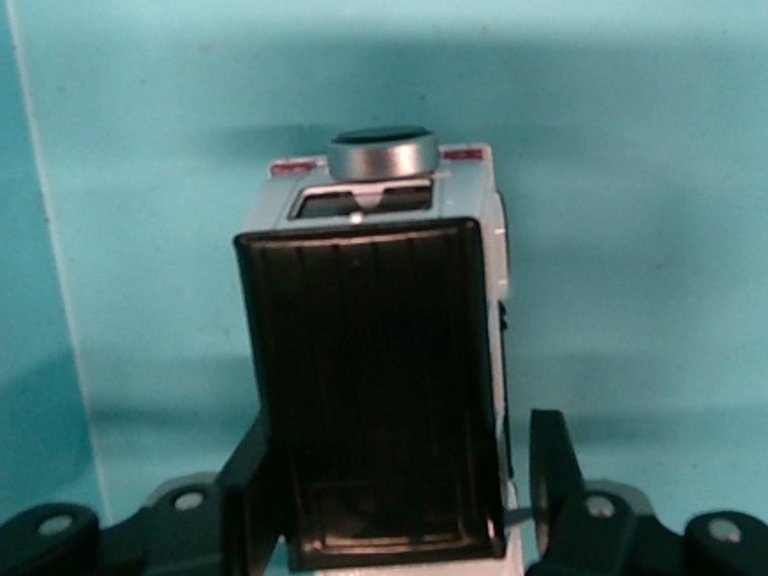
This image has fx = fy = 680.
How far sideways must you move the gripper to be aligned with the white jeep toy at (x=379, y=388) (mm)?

left by 5 mm

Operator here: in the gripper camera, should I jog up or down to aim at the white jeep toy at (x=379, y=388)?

up

